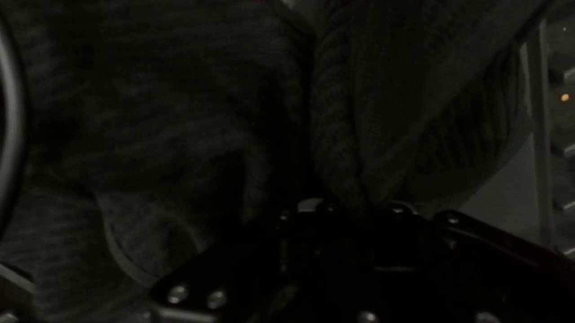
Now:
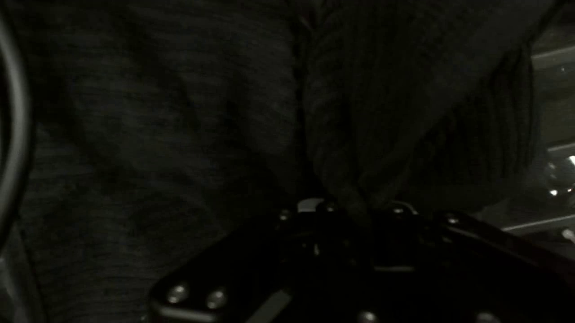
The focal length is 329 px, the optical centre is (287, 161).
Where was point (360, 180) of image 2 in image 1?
moved
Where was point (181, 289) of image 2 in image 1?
on the gripper
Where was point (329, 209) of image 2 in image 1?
on the gripper
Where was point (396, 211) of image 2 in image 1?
on the gripper
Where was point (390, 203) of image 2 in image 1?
on the gripper
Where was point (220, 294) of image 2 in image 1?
on the gripper
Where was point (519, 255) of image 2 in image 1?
on the gripper
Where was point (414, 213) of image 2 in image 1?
on the gripper
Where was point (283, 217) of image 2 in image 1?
on the gripper
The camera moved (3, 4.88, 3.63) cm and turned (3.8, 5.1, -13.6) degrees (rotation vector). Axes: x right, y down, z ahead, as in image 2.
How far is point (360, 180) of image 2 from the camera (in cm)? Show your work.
Same point in image 1: it moved, so can't triangulate
Depth by eye ≈ 13.4 cm
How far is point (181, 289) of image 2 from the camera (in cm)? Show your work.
Same point in image 1: it moves with the camera, so can't triangulate
Depth by eye ≈ 8.4 cm
